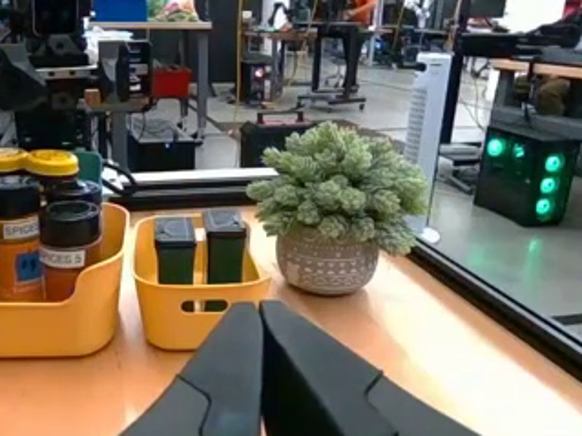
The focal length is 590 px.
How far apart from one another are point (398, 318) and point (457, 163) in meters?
3.96

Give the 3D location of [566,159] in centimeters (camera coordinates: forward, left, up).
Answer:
(356.6, -148.0, 31.6)

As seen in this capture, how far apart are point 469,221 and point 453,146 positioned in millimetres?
1094

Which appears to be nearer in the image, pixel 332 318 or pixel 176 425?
pixel 176 425

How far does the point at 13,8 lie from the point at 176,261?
315mm

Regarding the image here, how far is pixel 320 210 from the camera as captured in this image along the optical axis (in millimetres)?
504

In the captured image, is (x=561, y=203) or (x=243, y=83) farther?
(x=243, y=83)

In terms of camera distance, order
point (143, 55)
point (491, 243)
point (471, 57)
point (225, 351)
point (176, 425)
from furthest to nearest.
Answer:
point (471, 57) > point (491, 243) > point (143, 55) > point (225, 351) > point (176, 425)

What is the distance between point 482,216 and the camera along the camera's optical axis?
11.791 ft

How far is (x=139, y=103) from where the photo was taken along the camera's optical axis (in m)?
0.59

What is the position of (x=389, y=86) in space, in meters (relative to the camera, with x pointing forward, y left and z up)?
(5.165, -0.784, 1.081)

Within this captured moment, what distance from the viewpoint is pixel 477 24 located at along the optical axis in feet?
13.77

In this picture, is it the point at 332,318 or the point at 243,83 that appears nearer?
the point at 332,318

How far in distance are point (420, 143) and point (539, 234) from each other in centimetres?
79.5

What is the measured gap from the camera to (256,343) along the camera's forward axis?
8.8cm

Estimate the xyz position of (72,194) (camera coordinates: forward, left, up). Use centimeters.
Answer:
(44.9, 17.1, 1.9)

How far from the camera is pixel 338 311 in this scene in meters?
0.53

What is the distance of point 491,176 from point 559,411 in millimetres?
3562

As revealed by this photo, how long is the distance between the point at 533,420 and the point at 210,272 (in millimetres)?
237

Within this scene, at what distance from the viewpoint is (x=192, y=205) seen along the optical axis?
81.3 cm

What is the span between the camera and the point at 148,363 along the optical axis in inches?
16.68

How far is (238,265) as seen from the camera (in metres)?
0.46

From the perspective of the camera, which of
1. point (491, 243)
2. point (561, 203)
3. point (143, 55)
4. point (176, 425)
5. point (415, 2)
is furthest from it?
point (415, 2)
